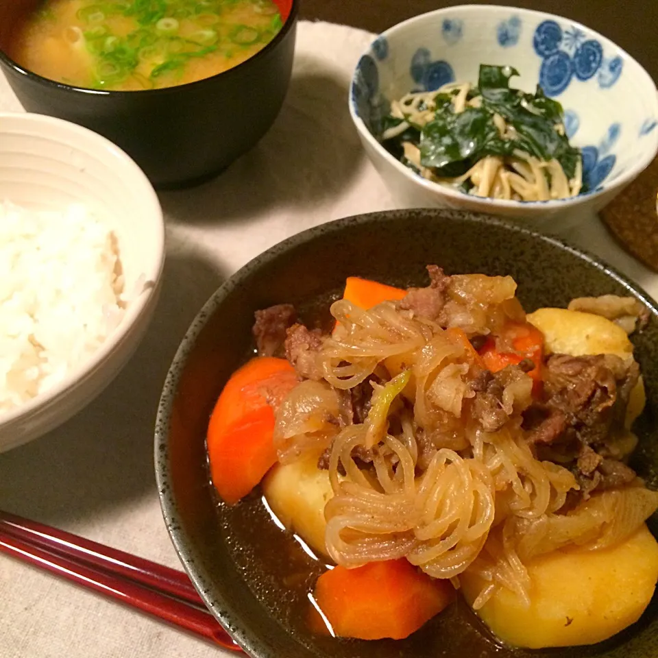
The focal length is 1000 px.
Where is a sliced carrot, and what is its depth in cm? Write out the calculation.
Location: (247, 425)
Edges: (225, 500), (269, 357)
Span in pixels = sqrt((269 - 225)**2 + (500 - 357)**2) = 150 px
Actual span ~ 4.6 cm
Depth = focal length * actual span / span in pixels = 1000 * 4.6 / 150 = 30.7 cm
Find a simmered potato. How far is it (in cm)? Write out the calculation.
Location: (587, 343)
Edges: (539, 308), (645, 396)
Span in pixels = sqrt((645 - 539)**2 + (396 - 308)**2) = 138 px
Actual span ~ 4.4 cm
Depth = focal length * actual span / span in pixels = 1000 * 4.4 / 138 = 31.9 cm
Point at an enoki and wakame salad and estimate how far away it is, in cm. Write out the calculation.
Location: (486, 138)
Edges: (384, 118), (581, 161)
Span in pixels = sqrt((581 - 384)**2 + (161 - 118)**2) = 202 px
Actual span ~ 7.7 cm
Depth = focal length * actual span / span in pixels = 1000 * 7.7 / 202 = 38.1 cm
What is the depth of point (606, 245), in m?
0.37
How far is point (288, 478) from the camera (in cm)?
30.1
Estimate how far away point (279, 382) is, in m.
0.31
